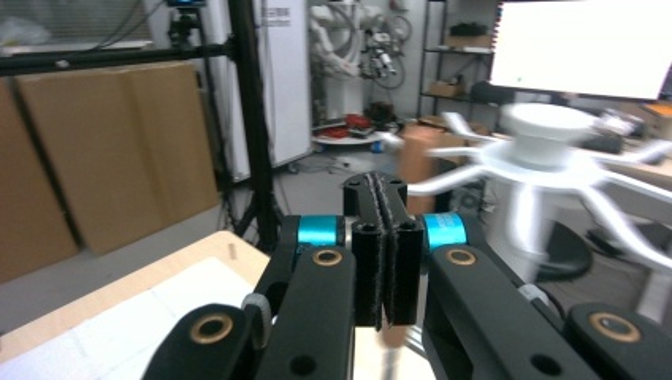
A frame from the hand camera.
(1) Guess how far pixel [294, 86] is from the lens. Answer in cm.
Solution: 242.2 cm
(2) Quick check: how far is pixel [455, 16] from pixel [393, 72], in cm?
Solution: 67.1 cm
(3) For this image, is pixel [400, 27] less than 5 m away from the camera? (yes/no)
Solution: yes
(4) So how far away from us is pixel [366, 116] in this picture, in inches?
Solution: 128.1 in
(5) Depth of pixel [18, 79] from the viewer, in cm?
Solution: 142.5 cm
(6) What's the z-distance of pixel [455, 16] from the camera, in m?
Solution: 2.875 m
